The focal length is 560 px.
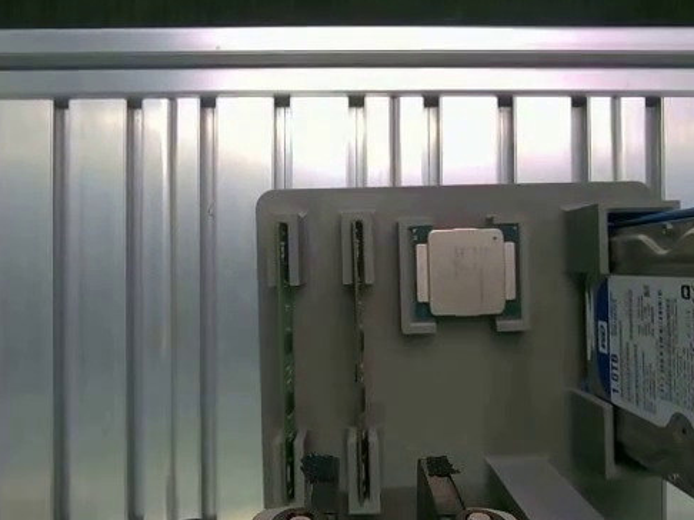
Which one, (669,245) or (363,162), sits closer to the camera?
(669,245)

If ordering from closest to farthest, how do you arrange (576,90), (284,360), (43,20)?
1. (284,360)
2. (576,90)
3. (43,20)

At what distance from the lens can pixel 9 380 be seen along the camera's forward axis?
0.983ft

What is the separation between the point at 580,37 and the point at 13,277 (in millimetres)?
332

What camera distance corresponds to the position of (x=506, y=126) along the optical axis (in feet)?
0.995

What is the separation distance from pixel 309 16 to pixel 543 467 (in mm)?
1084

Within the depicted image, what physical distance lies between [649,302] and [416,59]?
0.561ft

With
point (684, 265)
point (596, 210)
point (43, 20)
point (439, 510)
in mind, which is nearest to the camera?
point (439, 510)

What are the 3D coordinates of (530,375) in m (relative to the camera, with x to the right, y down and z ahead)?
(0.095, 0.060, 0.290)

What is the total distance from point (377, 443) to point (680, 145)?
226 mm

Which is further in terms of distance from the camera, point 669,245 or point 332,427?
point 332,427

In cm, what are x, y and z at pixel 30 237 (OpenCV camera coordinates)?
(-17.0, -1.2, 30.1)

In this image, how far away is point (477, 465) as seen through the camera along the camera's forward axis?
11.39 inches

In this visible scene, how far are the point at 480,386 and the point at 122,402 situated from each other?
0.190m

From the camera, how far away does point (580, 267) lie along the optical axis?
10.89 inches

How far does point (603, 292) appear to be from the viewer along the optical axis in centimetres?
26.4

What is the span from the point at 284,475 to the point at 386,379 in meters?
0.069

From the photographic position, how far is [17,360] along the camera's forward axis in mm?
300

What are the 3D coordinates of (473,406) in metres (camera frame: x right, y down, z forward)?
(0.066, 0.076, 0.290)

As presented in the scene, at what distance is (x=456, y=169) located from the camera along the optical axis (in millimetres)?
300

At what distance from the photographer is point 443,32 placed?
0.994 ft

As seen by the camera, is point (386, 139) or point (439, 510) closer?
point (439, 510)

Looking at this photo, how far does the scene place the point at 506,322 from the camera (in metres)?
0.280
